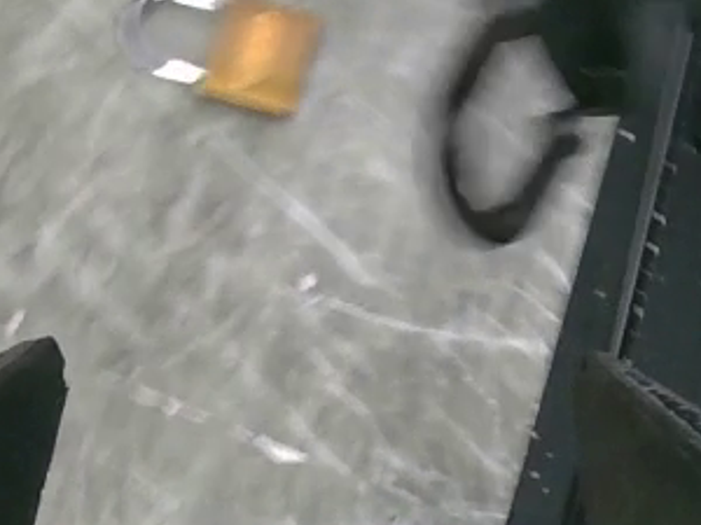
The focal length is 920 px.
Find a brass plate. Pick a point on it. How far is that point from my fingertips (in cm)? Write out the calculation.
Where the fingertips would meet: pixel (315, 371), depth ≈ 14.9 cm
Brass plate: pixel (269, 40), depth ≈ 49.6 cm
Forward = object depth - fingertip depth = 49.6 - 14.9 = 34.7 cm
Right of the fingertips ≈ -3.9 cm
Down from the fingertips ≈ -13.8 cm
Straight-line distance = √(forward² + right² + down²) = √(34.7² + (-3.9)² + (-13.8)²) = 37.5 cm
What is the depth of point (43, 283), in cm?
43.8
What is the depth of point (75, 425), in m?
0.417
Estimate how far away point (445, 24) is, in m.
0.546
